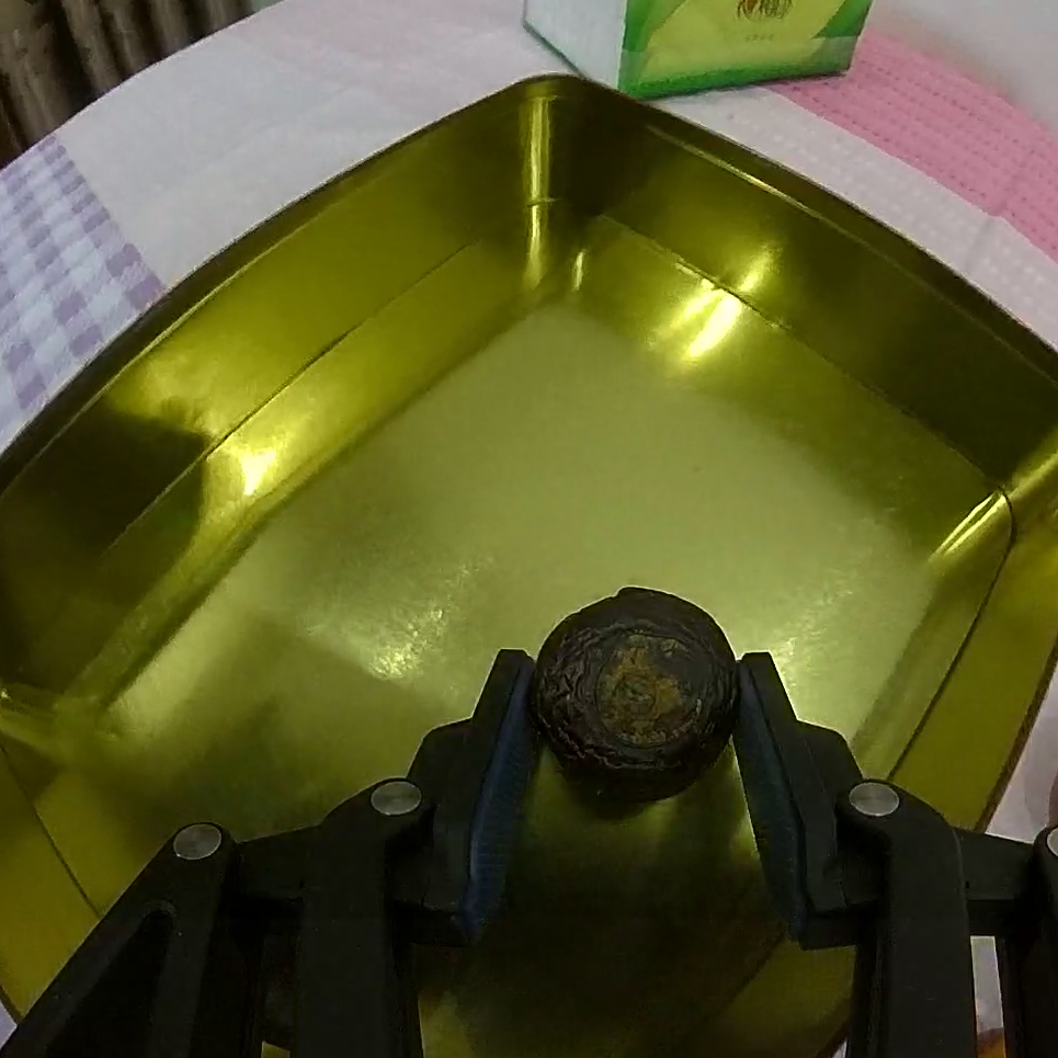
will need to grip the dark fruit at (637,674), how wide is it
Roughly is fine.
0.04 meters
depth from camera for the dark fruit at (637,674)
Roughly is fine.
0.11 meters
